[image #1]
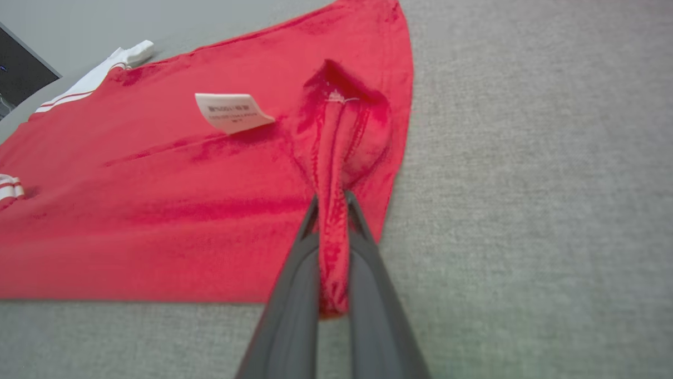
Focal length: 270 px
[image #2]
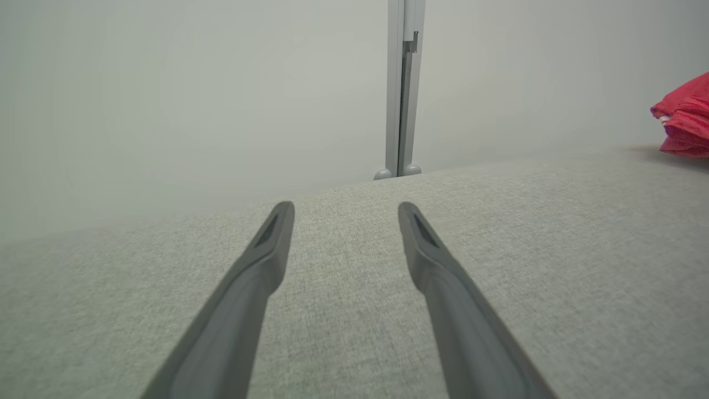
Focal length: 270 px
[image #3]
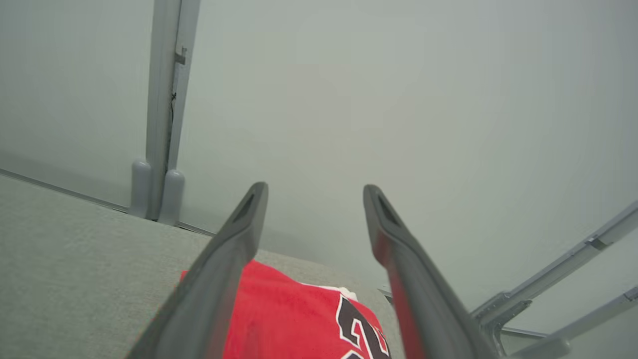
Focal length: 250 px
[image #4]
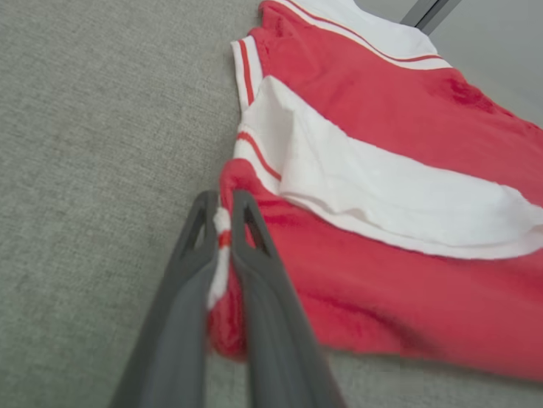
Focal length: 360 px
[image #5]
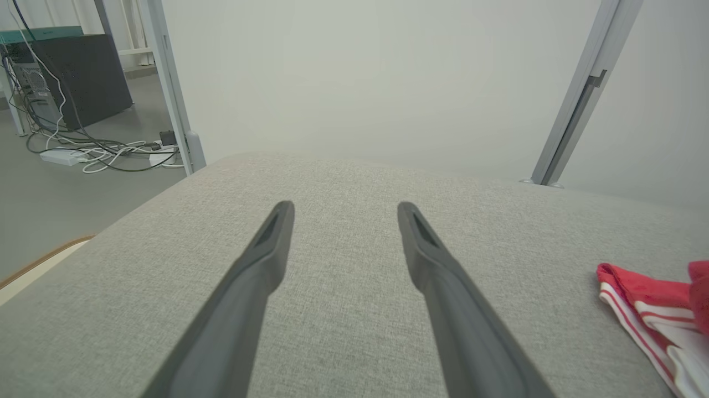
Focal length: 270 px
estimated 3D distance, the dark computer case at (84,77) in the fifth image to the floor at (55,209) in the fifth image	36.3 inches
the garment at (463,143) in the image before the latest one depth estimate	10.1 inches
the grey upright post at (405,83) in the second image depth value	21.4 inches
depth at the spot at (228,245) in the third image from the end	2.9 inches
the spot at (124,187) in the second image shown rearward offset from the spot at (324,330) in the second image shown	14.7 inches
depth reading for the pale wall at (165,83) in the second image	17.3 inches
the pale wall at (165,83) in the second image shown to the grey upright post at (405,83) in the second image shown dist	16.8 inches
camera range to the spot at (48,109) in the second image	16.4 inches
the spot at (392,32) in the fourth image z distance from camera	12.2 inches
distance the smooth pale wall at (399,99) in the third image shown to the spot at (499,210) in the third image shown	16.9 inches
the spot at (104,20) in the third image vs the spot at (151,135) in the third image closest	the spot at (104,20) in the third image
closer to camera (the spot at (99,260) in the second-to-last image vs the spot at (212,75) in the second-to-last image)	the spot at (99,260) in the second-to-last image
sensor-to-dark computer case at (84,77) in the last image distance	55.4 inches
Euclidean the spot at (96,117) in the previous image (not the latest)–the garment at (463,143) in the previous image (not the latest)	9.1 inches
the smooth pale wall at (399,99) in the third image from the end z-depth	18.1 inches
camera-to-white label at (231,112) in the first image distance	5.5 inches
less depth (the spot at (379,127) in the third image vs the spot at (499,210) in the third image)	the spot at (379,127) in the third image
